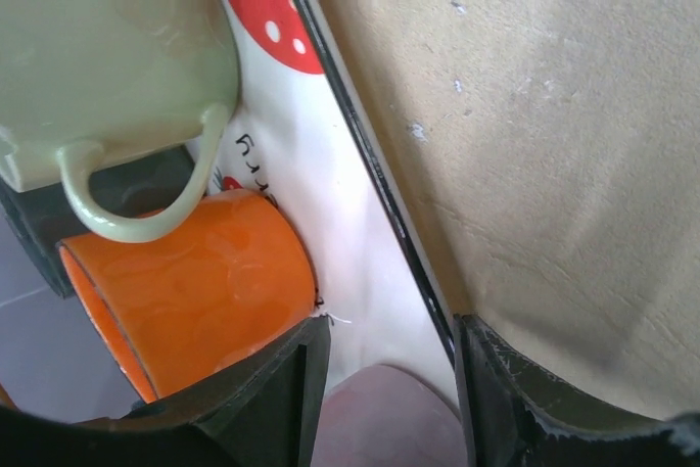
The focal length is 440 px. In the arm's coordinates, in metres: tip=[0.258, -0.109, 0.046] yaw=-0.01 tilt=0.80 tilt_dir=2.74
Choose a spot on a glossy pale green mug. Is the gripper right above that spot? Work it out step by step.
Glossy pale green mug: pixel (106, 74)
Where the gripper would land: (446, 287)
Gap right in the image: about -0.104 m
Gap up in the image: about 0.071 m
Image right, in the arm's axes = (cos(yaw), sin(yaw)) = (cos(-0.01), sin(-0.01)) = (1.000, -0.010)
Image up, in the arm's axes = (-sin(yaw), cos(yaw)) = (0.010, 1.000)
Move = gap right * image right + gap up * image up = -0.104 * (1.000, -0.010) + 0.071 * (0.010, 1.000) = (-0.103, 0.072) m
New position = tip + move = (0.258, -0.109) + (-0.103, 0.072) = (0.155, -0.037) m
Distance to move = sqrt((-0.103)^2 + 0.072^2) = 0.126 m
Lined up (within 0.02 m)? 0.126 >= 0.02, so no
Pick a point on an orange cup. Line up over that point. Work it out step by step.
Orange cup: pixel (193, 295)
Where the gripper would land: (446, 287)
Gap right in the image: about -0.081 m
Gap up in the image: about -0.012 m
Image right, in the arm's axes = (cos(yaw), sin(yaw)) = (cos(-0.01), sin(-0.01)) = (1.000, -0.010)
Image up, in the arm's axes = (-sin(yaw), cos(yaw)) = (0.010, 1.000)
Move = gap right * image right + gap up * image up = -0.081 * (1.000, -0.010) + (-0.012) * (0.010, 1.000) = (-0.081, -0.011) m
New position = tip + move = (0.258, -0.109) + (-0.081, -0.011) = (0.177, -0.120) m
Distance to move = sqrt((-0.081)^2 + (-0.011)^2) = 0.082 m
Lined up before the move (within 0.02 m)? 0.082 >= 0.02, so no
